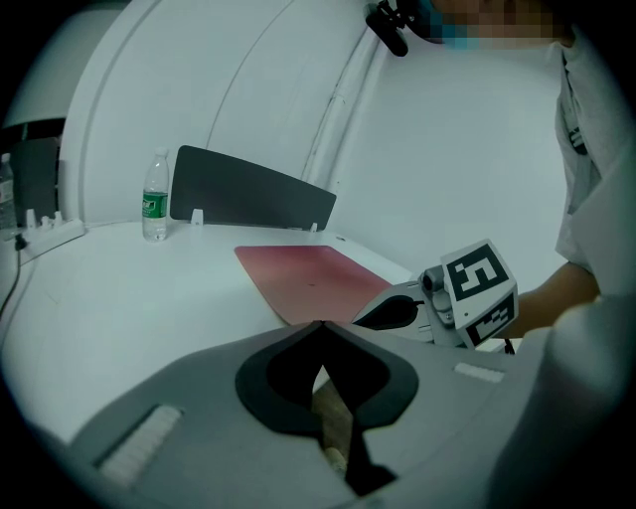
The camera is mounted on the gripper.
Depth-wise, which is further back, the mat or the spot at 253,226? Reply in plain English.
The spot at 253,226 is further.
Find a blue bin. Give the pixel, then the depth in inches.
I can't answer that: there isn't a blue bin in the photo.
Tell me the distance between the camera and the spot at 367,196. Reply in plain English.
About 38.6 inches from the camera.
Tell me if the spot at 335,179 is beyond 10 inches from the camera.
Yes.
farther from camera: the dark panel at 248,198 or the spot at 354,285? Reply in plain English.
The dark panel at 248,198 is further away.
